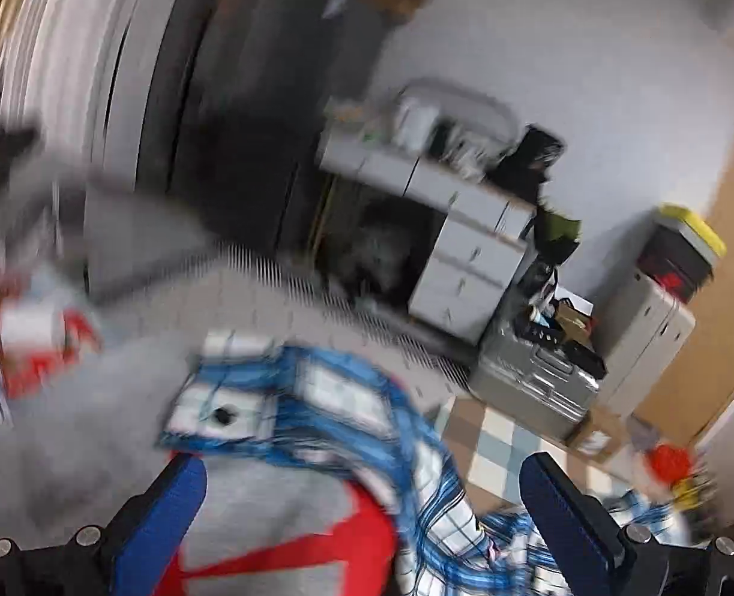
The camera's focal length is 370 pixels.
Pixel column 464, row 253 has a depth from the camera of 115 cm.
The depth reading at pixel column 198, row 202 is 177 cm.
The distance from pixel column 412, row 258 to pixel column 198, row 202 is 117 cm.
